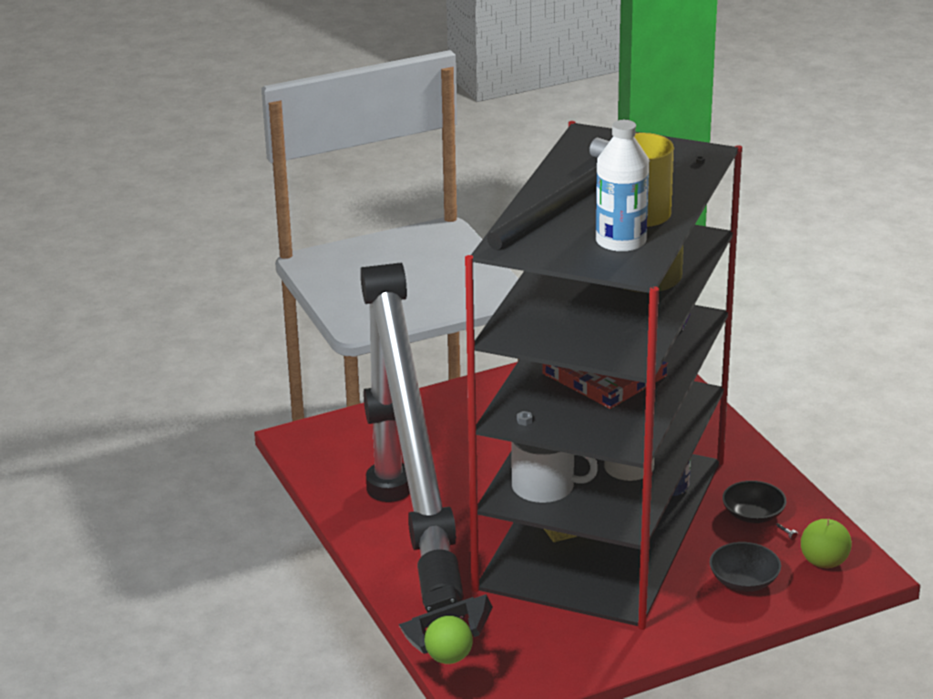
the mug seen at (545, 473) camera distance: 9.5 ft
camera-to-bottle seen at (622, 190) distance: 8.7 ft
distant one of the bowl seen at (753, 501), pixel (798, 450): Pixel (798, 450)
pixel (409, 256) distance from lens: 14.2 ft
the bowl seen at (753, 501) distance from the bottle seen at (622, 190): 2.3 ft
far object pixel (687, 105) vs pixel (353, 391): Pixel (687, 105)
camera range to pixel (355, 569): 10.0 ft
